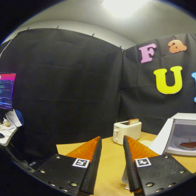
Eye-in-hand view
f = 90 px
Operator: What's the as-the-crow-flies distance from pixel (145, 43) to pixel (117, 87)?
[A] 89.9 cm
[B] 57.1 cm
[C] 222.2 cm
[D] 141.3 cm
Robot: A
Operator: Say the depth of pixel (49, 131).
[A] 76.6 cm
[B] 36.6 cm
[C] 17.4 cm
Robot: A
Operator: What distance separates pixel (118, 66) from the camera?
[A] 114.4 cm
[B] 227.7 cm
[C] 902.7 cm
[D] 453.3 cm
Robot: A
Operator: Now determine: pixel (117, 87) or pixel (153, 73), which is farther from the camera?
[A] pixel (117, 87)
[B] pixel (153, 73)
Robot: A
